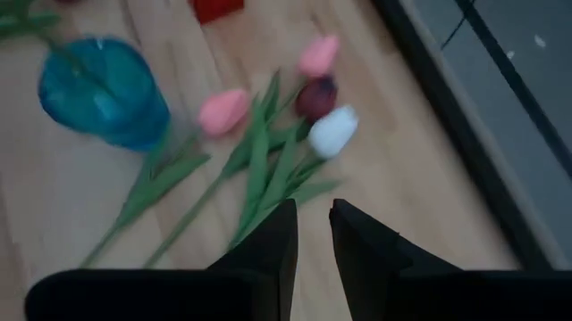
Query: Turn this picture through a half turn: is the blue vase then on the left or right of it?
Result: right
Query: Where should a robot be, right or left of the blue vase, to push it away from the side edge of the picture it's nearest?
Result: left
